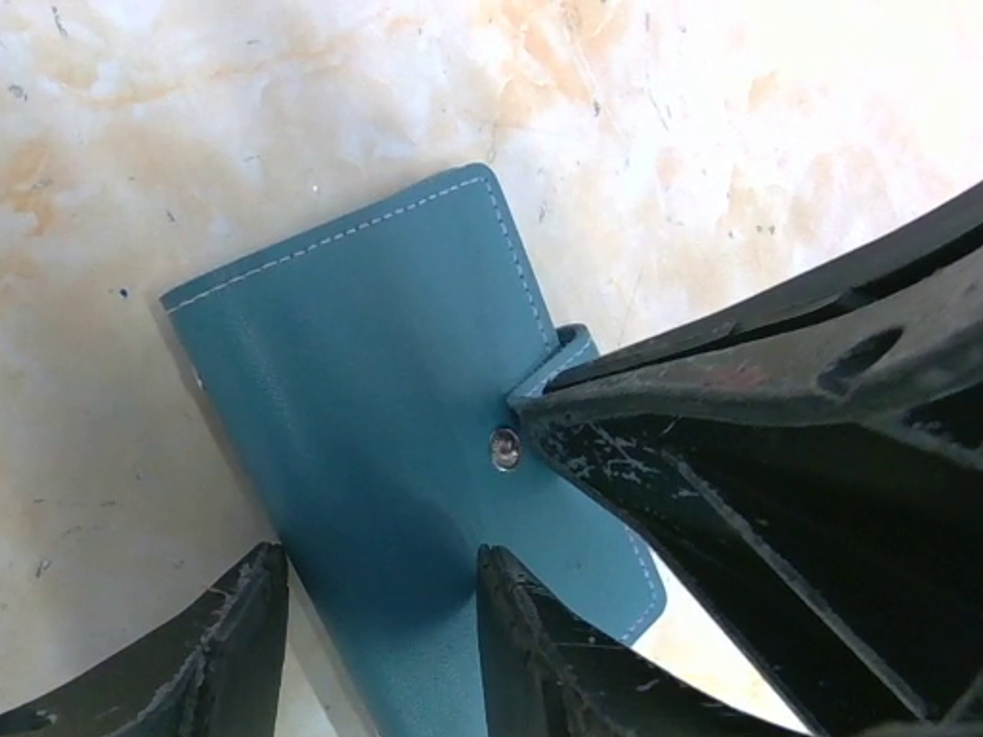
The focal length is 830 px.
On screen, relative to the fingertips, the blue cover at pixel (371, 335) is higher.
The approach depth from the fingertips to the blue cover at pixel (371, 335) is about 3.1 centimetres.
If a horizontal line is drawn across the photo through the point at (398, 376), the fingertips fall below it.
